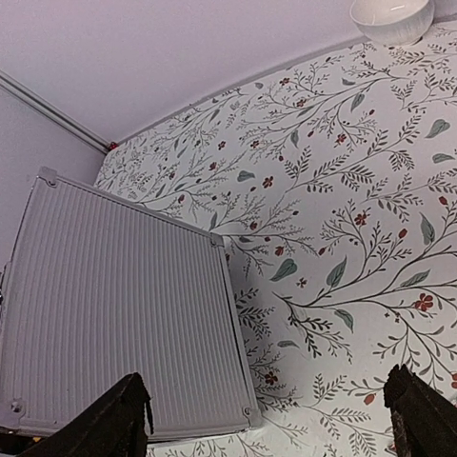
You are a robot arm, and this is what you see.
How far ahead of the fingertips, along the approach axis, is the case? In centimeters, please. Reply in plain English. Close to 11.0 cm.
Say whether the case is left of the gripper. Yes
